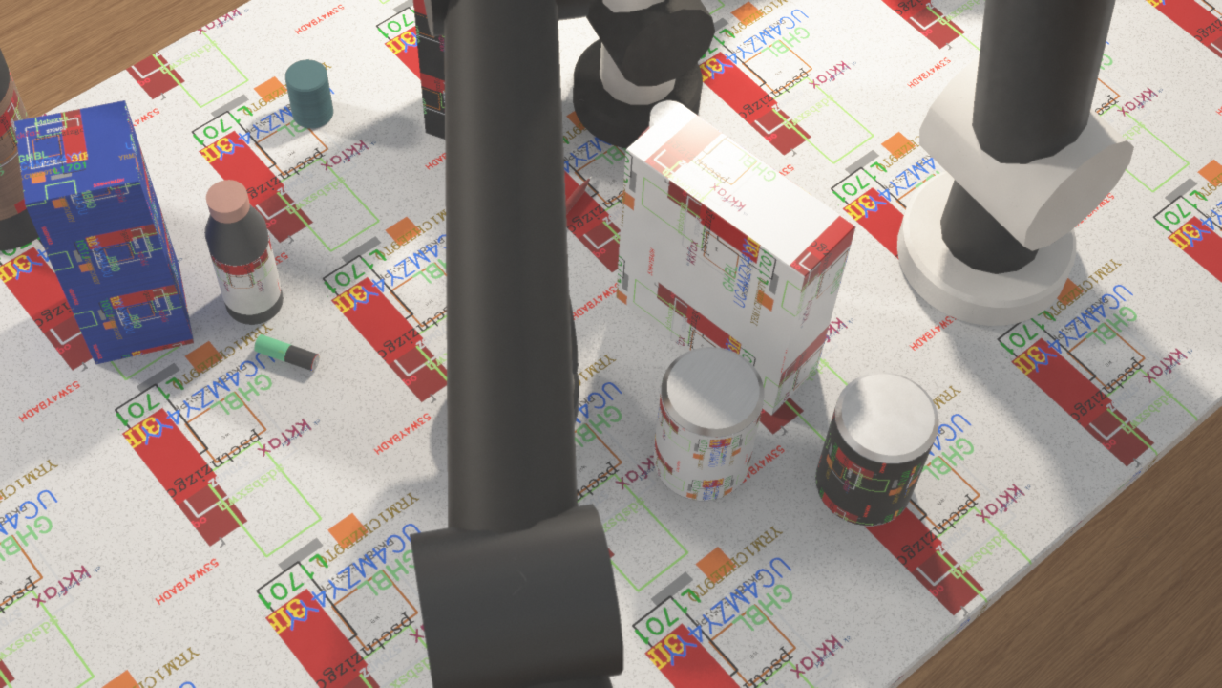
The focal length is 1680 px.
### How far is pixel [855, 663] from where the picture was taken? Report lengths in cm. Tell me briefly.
Somewhere near 121 cm.

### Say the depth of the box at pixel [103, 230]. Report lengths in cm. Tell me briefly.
118 cm or so.

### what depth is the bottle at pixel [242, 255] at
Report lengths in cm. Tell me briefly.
126 cm, roughly.

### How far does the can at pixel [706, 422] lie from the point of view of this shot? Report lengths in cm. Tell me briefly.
Estimated at 118 cm.

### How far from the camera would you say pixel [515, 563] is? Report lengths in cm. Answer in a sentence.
I'd estimate 72 cm.

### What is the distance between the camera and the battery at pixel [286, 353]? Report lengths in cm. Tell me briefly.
131 cm.

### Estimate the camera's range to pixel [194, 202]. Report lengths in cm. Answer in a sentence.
Its depth is about 140 cm.

